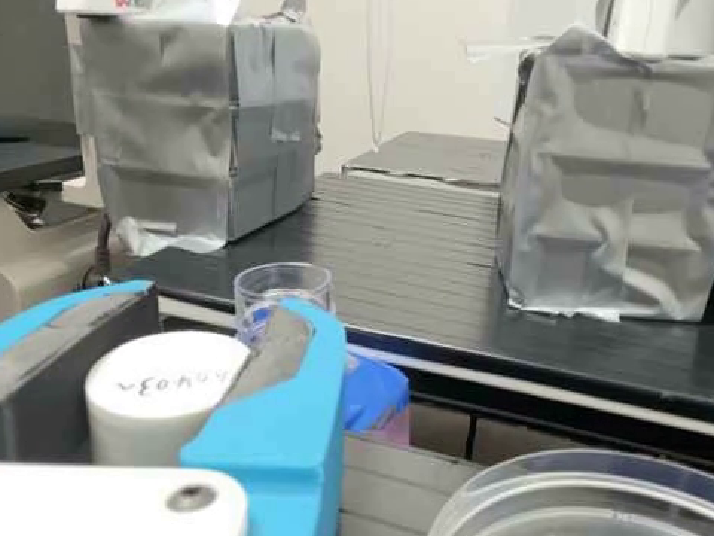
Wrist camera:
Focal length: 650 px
(1) If I'm looking through this camera, how far away is point [344, 301]? Measure in cm.
Solution: 28.8
(2) What distance is point [690, 329] from the camera at? Measure in cm.
Solution: 27.4
(3) Which is closer to the camera if you compare point [494, 176] and point [372, 283]?
Solution: point [372, 283]
(4) How far away from the viewer does point [676, 390] sit? Measure in cm.
Solution: 22.4
(5) Compute the depth of point [684, 356] in camera coordinates. Measure in cm.
Solution: 24.9
(6) For this image, determine the depth of point [548, 142]. Measure in cm.
Solution: 26.3
